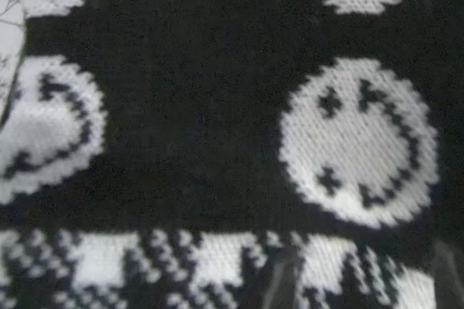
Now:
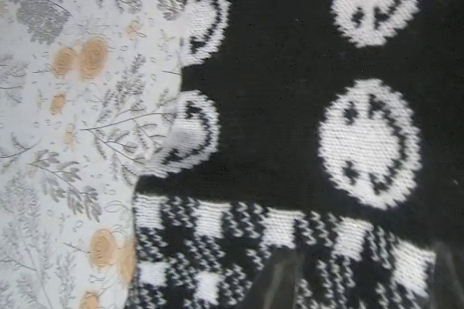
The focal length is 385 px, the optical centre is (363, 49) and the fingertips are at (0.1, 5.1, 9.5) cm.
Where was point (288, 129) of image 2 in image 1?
[228, 121]
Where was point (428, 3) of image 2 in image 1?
out of view
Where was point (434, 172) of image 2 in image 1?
[456, 185]
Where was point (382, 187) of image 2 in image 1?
[377, 201]
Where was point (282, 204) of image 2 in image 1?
[221, 226]
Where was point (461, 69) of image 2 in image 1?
out of view
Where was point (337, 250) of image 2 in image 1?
[305, 280]
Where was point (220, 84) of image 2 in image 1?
[104, 50]
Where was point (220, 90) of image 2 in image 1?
[105, 59]
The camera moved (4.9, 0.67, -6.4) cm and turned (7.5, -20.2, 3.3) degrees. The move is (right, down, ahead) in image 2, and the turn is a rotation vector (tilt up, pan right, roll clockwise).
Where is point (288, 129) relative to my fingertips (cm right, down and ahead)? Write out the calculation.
Match in image 1: (228, 121)
Lens distortion: small
Corrected for the turn = (228, 121) rotated by (-7.5, 20.2, -3.3) degrees = (373, 173)
Parallax in x = 373 - 288 = 85 px
Pixels from centre = 373 - 363 = 10 px
Depth = (focal length * move right - pixels from centre * move ahead) / parallax = (385 * 4.9 - 10 * (-6.4)) / 85 = (1886.5 - (-64)) / 85 = 1950.5 / 85 = 22.9 cm
Right of the camera ≈ -4.5 cm
Down from the camera ≈ 4.4 cm
From the fingertips = (right, down, depth) - fingertips = (-4.5, 4.4, 22.9) - (0.1, 5.1, 9.5) = (-4.6, -0.7, 13.4) cm
Between the fingers? no
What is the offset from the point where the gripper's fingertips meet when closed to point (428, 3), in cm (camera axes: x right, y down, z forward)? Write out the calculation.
Match in image 1: out of view, so can't triangulate
Depth ≈ 20.0 cm
Right of the camera ≈ 3.4 cm
Down from the camera ≈ -2.2 cm
From the fingertips = (right, down, depth) - fingertips = (3.4, -2.2, 20.0) - (0.1, 5.1, 9.5) = (3.3, -7.3, 10.5) cm
Between the fingers? no
